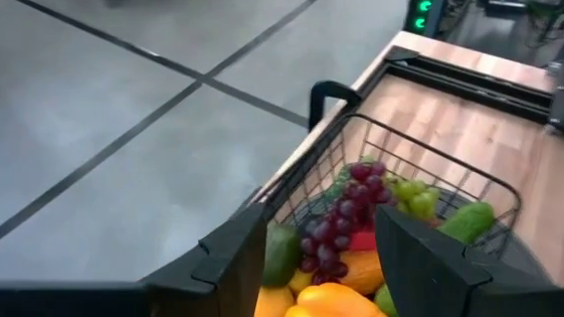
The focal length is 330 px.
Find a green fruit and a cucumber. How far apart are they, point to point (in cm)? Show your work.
Green fruit: at (279, 266), depth ≈ 34.4 cm
Cucumber: at (472, 220), depth ≈ 34.0 cm
Offset in the image plane ≈ 20.7 cm
Depth offset = 34.4 - 34.0 = 0.4 cm
Total distance = √(offset in the image plane² + depth offset²) = √(20.7² + 0.4²) = 20.7 cm
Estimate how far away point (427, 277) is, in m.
0.074
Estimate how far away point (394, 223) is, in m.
0.090
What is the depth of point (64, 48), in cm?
238.2
